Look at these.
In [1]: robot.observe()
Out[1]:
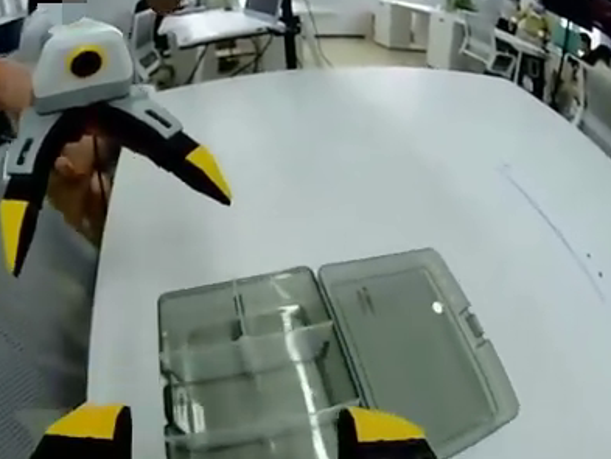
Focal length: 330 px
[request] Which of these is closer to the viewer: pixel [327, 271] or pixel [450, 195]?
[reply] When pixel [327, 271] and pixel [450, 195] are compared by distance to the camera, the closer is pixel [327, 271].
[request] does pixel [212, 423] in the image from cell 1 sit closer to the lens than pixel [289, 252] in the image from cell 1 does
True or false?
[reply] True
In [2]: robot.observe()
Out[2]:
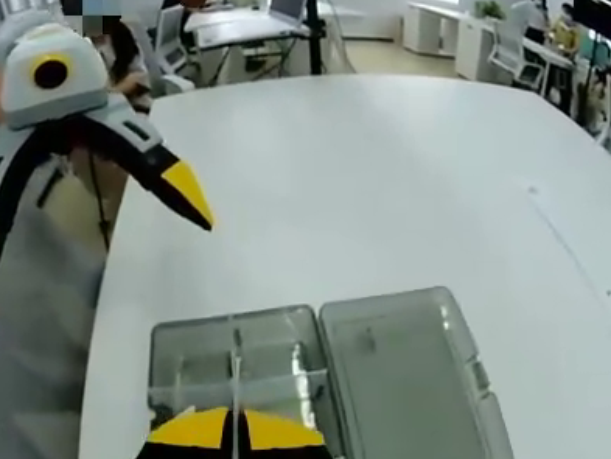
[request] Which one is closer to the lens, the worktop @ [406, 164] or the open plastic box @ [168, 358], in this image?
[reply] Comparing the worktop @ [406, 164] and the open plastic box @ [168, 358], the smaller distance from the camera belongs to the open plastic box.
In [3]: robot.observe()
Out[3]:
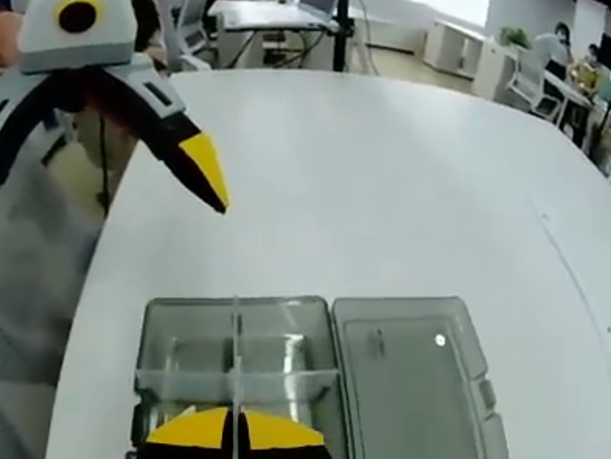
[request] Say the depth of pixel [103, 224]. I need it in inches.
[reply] Judging by eye, pixel [103, 224] is 12 inches from the camera.
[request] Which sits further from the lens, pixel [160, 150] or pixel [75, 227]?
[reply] Between pixel [75, 227] and pixel [160, 150], the greater distance from the camera belongs to pixel [75, 227].
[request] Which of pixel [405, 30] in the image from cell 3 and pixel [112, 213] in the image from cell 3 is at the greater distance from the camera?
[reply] Of pixel [405, 30] in the image from cell 3 and pixel [112, 213] in the image from cell 3, the camera is farther from pixel [405, 30] in the image from cell 3.
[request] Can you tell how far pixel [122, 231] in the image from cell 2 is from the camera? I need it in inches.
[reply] Seen from the camera, pixel [122, 231] in the image from cell 2 lies at a depth of 14 inches.
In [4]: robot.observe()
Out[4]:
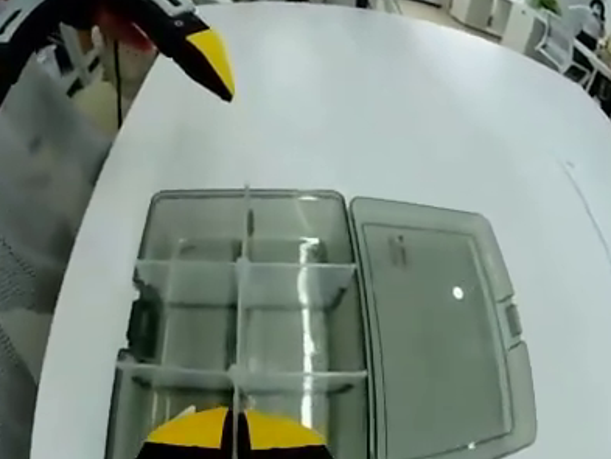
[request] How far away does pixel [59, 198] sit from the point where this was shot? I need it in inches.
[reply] The camera sees pixel [59, 198] at a depth of 9 inches.
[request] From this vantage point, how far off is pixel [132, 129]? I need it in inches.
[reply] The distance between the lens and pixel [132, 129] is 12 inches.
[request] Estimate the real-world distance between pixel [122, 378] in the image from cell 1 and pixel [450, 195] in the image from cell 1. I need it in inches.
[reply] The distance separating pixel [122, 378] in the image from cell 1 and pixel [450, 195] in the image from cell 1 is roughly 16 inches.
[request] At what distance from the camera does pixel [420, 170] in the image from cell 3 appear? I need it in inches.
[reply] Looking through the camera, pixel [420, 170] in the image from cell 3 is about 17 inches away.
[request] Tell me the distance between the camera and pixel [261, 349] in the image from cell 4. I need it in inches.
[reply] The camera's distance to pixel [261, 349] in the image from cell 4 comes out to 7 inches.
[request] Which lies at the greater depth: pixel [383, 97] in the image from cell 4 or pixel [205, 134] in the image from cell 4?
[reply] Given pixel [383, 97] in the image from cell 4 and pixel [205, 134] in the image from cell 4, the farther one from the lens is pixel [383, 97] in the image from cell 4.
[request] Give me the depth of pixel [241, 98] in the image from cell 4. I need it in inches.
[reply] The camera depth at pixel [241, 98] in the image from cell 4 is 13 inches.
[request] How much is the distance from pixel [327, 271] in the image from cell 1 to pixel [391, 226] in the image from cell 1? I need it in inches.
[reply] The actual distance between pixel [327, 271] in the image from cell 1 and pixel [391, 226] in the image from cell 1 is close to 5 inches.
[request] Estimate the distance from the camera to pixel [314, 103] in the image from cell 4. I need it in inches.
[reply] The distance between the lens and pixel [314, 103] in the image from cell 4 is 13 inches.
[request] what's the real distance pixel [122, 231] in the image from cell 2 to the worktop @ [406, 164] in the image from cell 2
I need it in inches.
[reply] A straight line from pixel [122, 231] in the image from cell 2 to the worktop @ [406, 164] in the image from cell 2 would be 15 inches long.
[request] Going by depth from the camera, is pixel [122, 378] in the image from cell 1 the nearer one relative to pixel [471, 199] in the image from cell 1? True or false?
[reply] True
